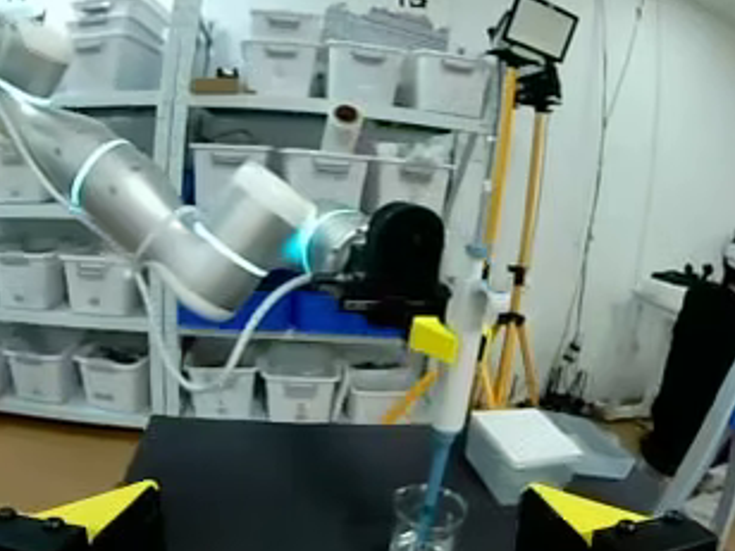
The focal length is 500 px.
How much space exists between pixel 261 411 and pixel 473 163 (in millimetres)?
1430

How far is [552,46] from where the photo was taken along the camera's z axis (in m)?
1.603

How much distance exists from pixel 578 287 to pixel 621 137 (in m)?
0.884

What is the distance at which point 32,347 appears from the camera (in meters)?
1.861

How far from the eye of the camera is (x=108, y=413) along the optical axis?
1.818m

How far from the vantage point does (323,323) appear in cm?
180.4

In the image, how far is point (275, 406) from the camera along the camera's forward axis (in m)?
1.924

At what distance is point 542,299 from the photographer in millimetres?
2560

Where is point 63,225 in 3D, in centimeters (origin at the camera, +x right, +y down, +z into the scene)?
(-139.5, -25.6, 201.5)

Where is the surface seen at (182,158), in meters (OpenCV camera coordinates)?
(-0.649, -0.423, 1.670)

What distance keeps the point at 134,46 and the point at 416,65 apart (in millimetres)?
1069

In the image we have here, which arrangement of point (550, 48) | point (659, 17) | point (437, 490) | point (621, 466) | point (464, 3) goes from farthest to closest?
point (659, 17), point (464, 3), point (550, 48), point (621, 466), point (437, 490)

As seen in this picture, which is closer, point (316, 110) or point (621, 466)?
point (621, 466)

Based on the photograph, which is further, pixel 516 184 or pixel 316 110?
pixel 516 184

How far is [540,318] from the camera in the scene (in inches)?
101.48

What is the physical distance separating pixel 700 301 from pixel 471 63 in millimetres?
1154

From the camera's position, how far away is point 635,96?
245.4 centimetres

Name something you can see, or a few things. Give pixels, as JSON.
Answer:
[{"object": "beaker", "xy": [423, 530]}]
